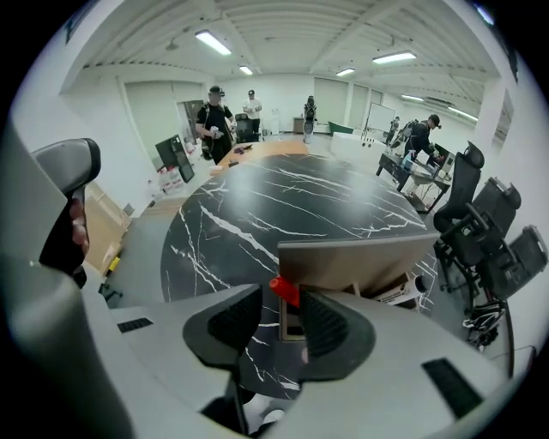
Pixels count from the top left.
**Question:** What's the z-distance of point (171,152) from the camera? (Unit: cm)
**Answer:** 207.8 cm, roughly.

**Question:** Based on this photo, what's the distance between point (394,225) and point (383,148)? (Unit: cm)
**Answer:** Roughly 445.1 cm in a straight line.

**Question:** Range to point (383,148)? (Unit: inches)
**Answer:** Looks like 116.4 in.

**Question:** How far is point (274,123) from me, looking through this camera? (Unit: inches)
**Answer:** That's 180.5 in.

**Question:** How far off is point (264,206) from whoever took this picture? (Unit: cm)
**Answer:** Looks like 37.2 cm.

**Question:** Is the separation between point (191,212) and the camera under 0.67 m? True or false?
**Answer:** true

